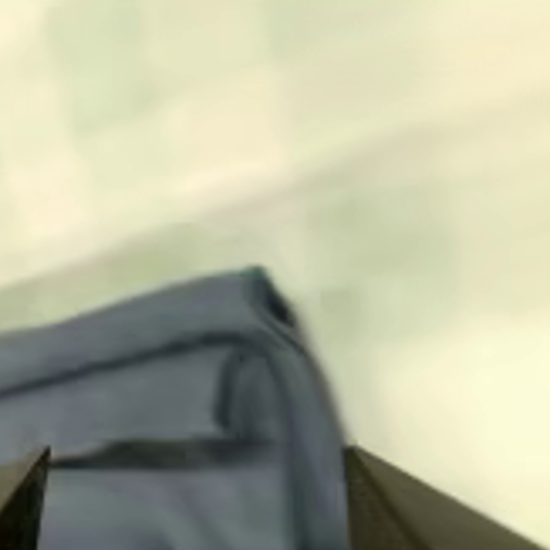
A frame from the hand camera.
depth reading for point (349,490) (millimeters): 190
point (268,224) observed depth (millimeters): 224
depth at point (524,359) (millimeters): 195
range point (349,490) to point (173,200) (millimeters): 104
